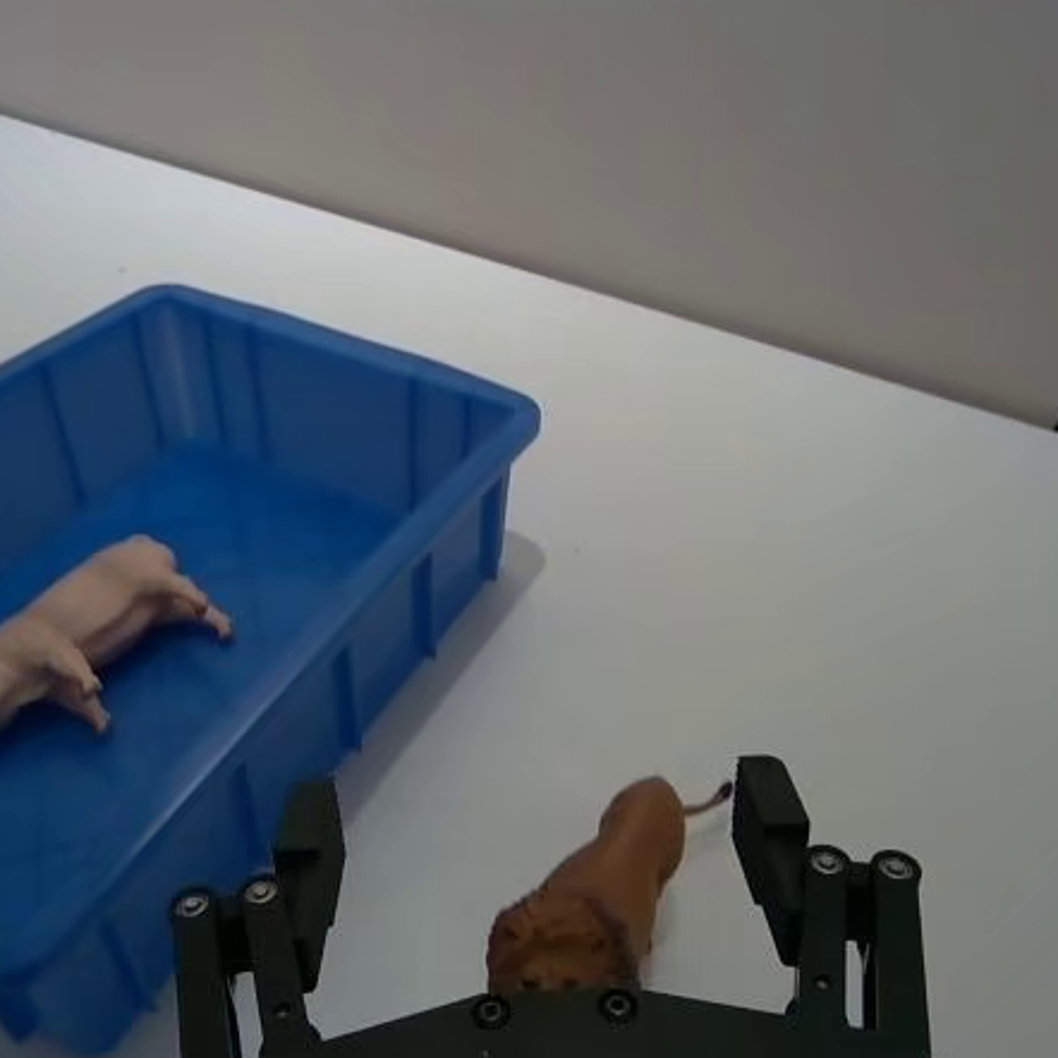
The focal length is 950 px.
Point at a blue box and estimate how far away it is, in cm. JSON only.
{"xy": [319, 470], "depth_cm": 39.9}
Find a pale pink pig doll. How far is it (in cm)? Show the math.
Position in the image: (128, 590)
Endpoints: (36, 600), (105, 726)
Span in the image = √((105 - 36)² + (726 - 600)²) = 144 px
True span ≈ 4.7 cm
Distance from the camera = focal length × true span / span in the image = 950 × 4.7 / 144 = 31.0 cm
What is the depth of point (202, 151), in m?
0.662
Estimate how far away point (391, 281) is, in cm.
56.1
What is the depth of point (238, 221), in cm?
61.0
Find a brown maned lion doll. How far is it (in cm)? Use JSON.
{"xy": [580, 934], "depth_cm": 18.8}
